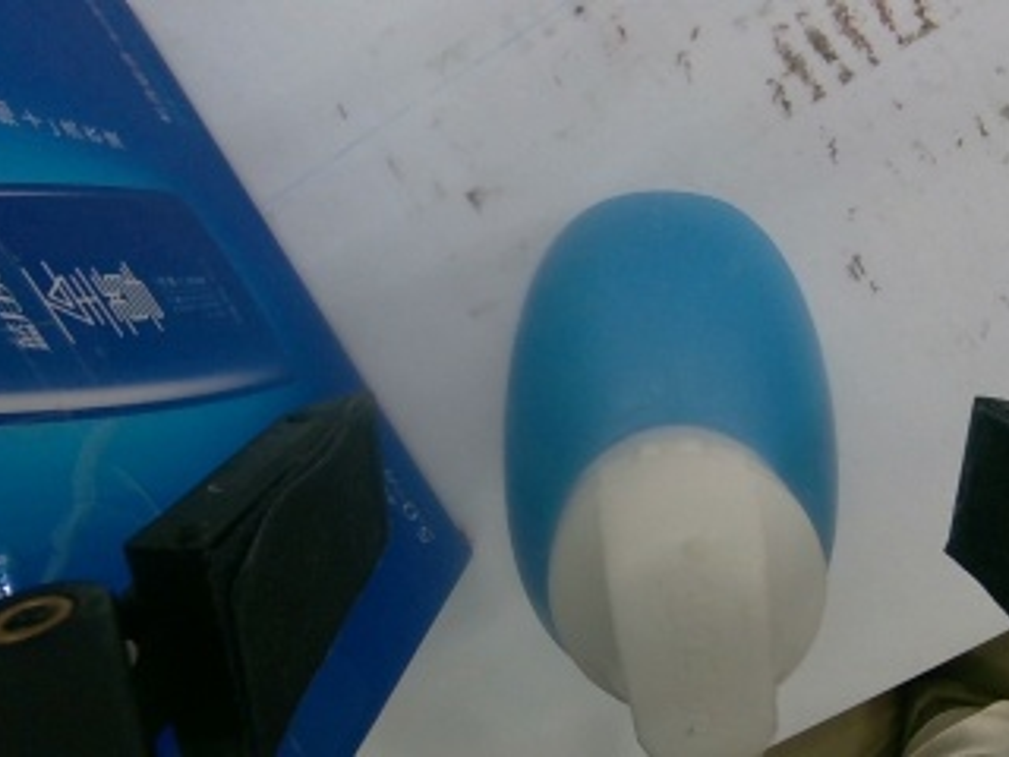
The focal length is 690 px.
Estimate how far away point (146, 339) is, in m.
0.17
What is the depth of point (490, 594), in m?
0.28
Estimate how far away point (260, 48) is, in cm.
25.0
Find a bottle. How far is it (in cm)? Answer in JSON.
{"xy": [673, 316], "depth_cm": 9.5}
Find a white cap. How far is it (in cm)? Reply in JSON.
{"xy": [688, 581], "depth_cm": 7.3}
